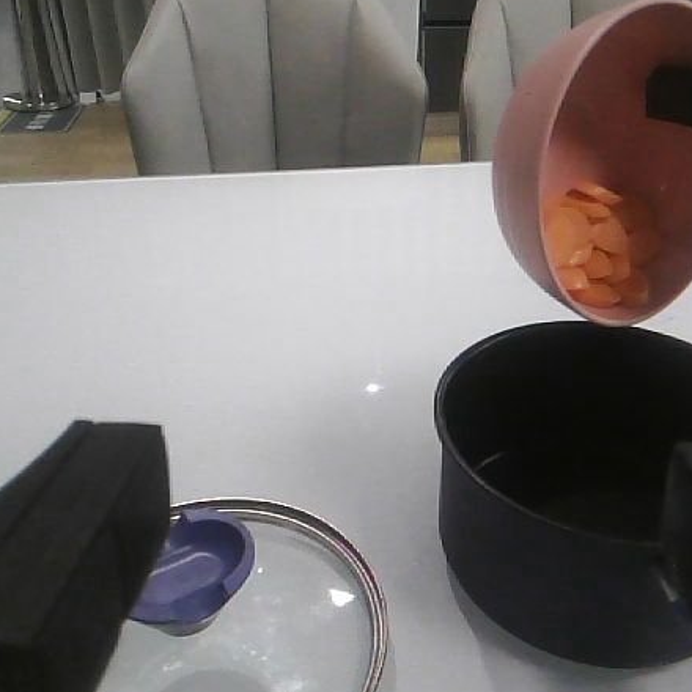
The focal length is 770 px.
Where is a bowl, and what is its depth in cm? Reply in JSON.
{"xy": [576, 126], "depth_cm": 35.6}
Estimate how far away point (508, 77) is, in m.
1.321
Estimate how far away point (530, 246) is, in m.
0.293
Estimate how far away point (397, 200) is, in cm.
82.5
